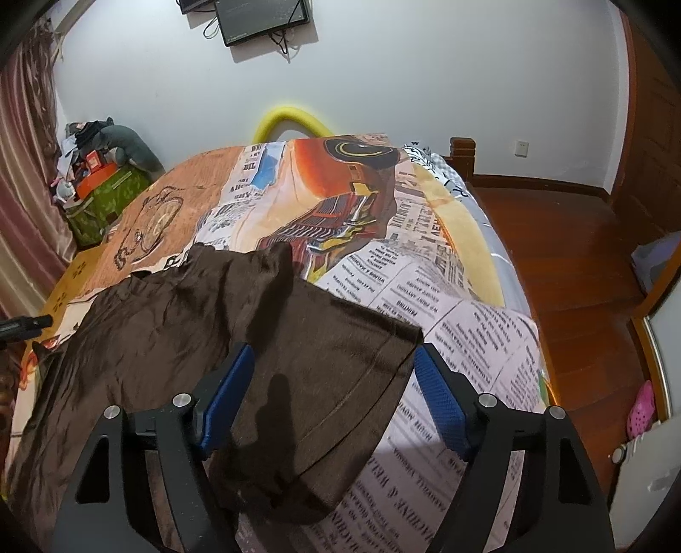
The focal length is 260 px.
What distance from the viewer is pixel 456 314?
13.2 centimetres

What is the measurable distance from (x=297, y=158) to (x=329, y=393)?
0.446 m

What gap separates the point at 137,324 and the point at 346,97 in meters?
1.200

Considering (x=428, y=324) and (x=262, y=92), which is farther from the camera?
(x=262, y=92)

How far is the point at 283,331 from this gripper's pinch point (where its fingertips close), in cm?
4.2

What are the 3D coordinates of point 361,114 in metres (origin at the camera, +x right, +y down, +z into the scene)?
(0.128, -0.783, 1.036)

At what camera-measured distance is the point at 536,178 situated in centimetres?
116.6

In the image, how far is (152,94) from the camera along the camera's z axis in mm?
852

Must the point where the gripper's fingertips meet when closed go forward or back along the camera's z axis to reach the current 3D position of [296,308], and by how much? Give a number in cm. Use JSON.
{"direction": "forward", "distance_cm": 3.6}

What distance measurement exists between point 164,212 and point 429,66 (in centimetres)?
118.9

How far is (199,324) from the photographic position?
0.565 feet

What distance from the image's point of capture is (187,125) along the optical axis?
1028 millimetres

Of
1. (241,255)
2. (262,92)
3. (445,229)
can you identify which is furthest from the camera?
(262,92)

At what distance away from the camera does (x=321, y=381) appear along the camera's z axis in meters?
0.127

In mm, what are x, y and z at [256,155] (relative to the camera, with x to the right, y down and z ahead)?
(-163, -272, 496)

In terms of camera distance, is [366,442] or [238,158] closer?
[366,442]

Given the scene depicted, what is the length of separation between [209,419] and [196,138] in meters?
1.473

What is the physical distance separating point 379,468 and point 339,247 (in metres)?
0.156

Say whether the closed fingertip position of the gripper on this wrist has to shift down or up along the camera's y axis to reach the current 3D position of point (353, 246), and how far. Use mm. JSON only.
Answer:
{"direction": "up", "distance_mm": 65}

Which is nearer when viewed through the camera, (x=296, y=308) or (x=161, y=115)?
(x=296, y=308)

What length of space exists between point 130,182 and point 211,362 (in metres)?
1.529

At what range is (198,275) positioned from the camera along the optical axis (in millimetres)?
204

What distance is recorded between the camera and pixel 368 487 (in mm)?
88

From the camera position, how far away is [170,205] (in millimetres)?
456

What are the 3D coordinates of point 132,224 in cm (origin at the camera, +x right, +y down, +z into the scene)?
(-47.2, -13.8, 47.3)

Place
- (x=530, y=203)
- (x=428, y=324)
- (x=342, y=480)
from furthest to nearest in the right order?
(x=530, y=203), (x=428, y=324), (x=342, y=480)

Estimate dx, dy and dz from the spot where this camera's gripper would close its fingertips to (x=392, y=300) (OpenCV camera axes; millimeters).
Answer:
(34, -26, 24)
